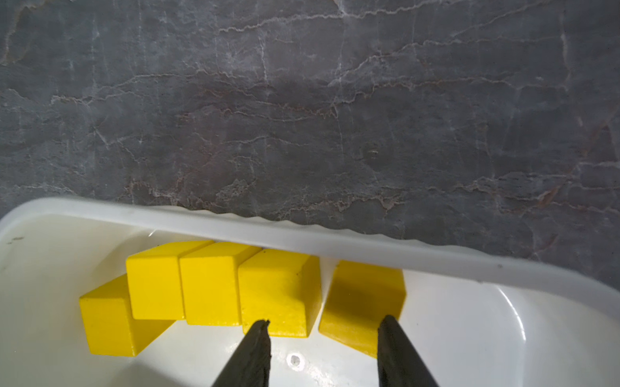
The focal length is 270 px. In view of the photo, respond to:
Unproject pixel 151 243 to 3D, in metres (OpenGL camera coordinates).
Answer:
(-0.096, -0.028, -0.165)

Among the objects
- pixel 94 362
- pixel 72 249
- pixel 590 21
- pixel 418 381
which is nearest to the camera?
pixel 418 381

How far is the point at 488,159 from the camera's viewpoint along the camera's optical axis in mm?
122

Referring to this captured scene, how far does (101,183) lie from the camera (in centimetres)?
17.9

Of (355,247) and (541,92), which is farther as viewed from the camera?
(541,92)

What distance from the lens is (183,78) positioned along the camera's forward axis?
160 millimetres

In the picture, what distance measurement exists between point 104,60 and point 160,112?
0.052m

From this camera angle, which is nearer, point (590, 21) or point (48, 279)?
point (590, 21)

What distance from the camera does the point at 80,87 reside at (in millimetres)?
179

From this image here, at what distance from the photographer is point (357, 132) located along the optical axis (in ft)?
0.447

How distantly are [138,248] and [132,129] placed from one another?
69mm

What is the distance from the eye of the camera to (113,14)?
0.554 ft

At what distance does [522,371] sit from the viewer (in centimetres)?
11.8

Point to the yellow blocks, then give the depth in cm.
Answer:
(210, 288), 12.6 cm

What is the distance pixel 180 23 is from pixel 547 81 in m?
0.194

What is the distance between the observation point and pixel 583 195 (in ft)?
0.372

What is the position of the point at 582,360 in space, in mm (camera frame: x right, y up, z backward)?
(91, -52, -85)

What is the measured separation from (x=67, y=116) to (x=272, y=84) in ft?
0.477
